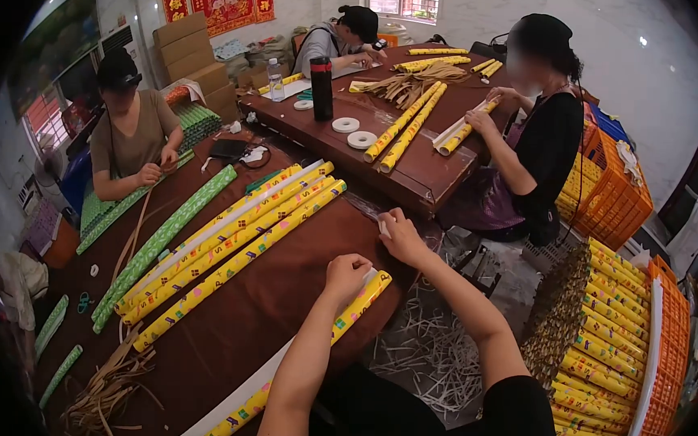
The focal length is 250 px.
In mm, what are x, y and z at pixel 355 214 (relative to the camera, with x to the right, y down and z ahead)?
(15, -9, 605)

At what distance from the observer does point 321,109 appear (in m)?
0.729

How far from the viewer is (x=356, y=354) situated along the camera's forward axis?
1.463 ft

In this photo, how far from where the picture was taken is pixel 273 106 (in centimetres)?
87.2

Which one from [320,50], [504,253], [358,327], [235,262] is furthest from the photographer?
[320,50]

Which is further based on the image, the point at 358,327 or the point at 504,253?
the point at 504,253

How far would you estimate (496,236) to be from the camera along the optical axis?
0.825 m

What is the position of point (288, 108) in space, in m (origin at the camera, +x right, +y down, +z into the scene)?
(-0.233, -0.409, 0.854)

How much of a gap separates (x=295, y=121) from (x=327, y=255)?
50.0 centimetres

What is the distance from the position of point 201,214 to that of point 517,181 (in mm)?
872

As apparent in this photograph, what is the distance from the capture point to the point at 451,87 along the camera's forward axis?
1010mm

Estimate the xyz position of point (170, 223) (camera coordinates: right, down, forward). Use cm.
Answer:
(-51.7, 1.9, 58.4)

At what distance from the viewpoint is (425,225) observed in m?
0.583

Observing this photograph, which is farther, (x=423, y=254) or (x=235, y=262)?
(x=235, y=262)

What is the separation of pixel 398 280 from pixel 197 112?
5.390 ft

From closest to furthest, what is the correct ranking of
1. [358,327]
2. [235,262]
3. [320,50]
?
[358,327], [235,262], [320,50]

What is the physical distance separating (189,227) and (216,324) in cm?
31.3

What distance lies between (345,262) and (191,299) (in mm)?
353

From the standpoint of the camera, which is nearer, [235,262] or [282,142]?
[235,262]

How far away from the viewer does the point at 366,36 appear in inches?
38.87

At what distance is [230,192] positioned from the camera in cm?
68.8

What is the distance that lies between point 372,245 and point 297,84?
83.3 centimetres

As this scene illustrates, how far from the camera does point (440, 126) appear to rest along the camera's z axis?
2.495ft
